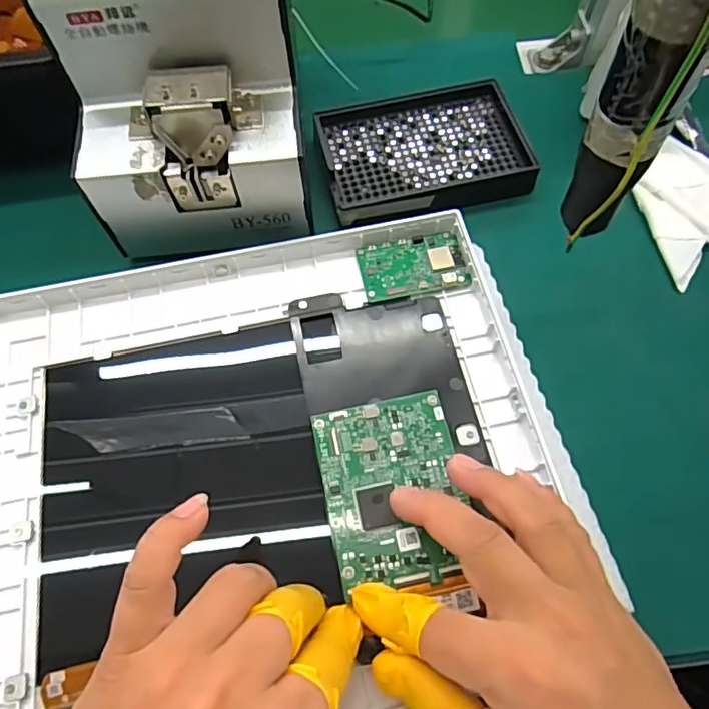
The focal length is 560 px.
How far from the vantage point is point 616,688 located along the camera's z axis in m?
0.198

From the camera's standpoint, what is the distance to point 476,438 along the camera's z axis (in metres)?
0.300

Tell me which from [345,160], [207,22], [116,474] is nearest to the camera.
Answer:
[207,22]

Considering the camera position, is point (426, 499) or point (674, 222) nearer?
point (426, 499)

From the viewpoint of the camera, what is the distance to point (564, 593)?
0.709ft

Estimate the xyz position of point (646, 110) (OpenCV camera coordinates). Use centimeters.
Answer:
(11.2, -9.3, 21.4)

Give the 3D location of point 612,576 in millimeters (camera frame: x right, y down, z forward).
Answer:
(127, 109, 276)

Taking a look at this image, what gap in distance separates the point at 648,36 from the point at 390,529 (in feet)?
0.749

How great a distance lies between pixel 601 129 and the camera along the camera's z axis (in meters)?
0.240

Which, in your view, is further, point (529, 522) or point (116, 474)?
point (116, 474)

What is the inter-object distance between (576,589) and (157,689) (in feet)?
0.514

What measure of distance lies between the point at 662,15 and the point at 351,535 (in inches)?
9.55

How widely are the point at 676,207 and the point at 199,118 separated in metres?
0.310

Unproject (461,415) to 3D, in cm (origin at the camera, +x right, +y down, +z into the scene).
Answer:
(5.8, 3.3, 30.4)

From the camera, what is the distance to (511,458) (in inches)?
11.68

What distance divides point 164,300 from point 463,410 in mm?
191

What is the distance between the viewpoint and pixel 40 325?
0.336 metres

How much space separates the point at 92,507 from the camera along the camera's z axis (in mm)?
1849

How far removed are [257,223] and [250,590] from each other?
0.219 meters

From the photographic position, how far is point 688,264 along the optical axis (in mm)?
358

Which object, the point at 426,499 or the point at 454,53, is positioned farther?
the point at 454,53

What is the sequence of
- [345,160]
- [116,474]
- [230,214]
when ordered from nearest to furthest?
[230,214] → [345,160] → [116,474]

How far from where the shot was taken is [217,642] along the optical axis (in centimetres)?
19.4
